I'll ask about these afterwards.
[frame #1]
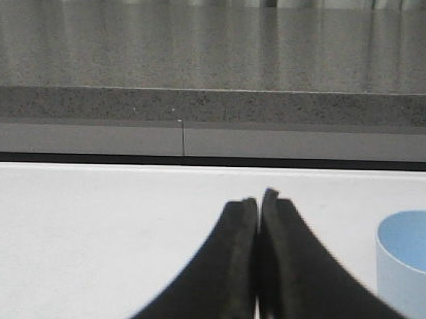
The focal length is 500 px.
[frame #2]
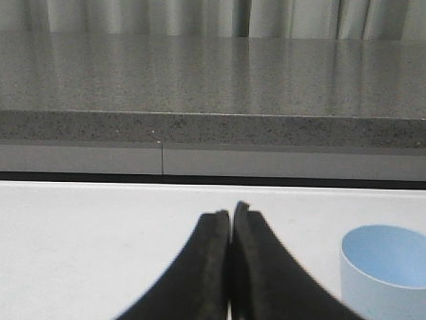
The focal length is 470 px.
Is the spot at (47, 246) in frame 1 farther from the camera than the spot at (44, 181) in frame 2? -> No
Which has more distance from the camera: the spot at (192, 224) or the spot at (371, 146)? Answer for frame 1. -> The spot at (371, 146)
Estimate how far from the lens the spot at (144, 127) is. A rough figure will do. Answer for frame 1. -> About 605 mm
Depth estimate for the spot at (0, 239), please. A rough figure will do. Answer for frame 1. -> About 485 mm
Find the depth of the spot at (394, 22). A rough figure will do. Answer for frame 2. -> About 1170 mm
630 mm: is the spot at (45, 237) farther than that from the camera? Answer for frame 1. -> No
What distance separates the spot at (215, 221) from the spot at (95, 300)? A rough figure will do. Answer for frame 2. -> About 324 mm
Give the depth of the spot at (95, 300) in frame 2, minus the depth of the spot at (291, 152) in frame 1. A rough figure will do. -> -191 mm
